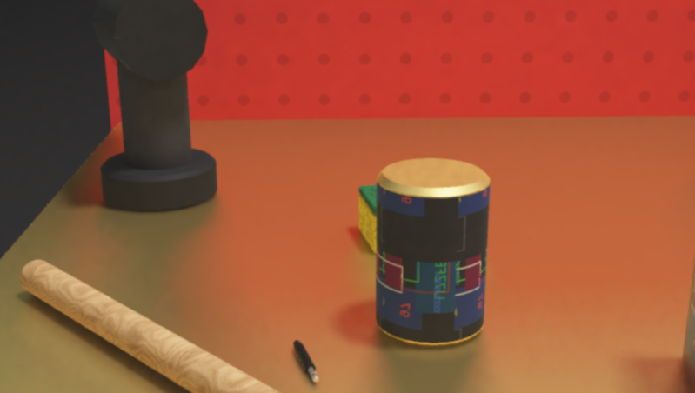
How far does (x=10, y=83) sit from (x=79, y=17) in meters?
0.209

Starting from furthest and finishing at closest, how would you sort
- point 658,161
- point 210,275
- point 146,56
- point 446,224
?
point 658,161
point 146,56
point 210,275
point 446,224

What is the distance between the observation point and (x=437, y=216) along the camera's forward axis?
57.7 centimetres

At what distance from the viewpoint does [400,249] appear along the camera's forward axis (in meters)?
0.592

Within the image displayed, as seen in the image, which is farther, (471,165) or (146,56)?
(146,56)

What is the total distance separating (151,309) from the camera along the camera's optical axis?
2.186 feet

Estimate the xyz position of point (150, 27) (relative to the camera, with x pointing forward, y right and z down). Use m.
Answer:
(0.816, -0.172, -0.148)

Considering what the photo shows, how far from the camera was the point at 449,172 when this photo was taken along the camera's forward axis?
0.606m

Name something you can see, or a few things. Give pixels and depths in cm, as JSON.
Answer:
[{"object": "can", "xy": [431, 250], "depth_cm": 58.4}, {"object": "plug", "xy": [305, 359], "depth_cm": 58.2}]

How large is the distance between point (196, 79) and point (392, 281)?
0.652m

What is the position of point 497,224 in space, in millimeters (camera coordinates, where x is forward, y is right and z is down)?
(828, 134, 25)

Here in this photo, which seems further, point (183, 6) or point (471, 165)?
point (183, 6)

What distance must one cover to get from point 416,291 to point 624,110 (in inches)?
27.96

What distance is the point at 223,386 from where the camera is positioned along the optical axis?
52.2 cm

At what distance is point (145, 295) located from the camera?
69.0 cm

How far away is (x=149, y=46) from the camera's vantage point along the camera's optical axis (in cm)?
82.0

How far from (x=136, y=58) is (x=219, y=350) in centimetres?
32.3

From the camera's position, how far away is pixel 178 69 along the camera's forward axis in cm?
83.7
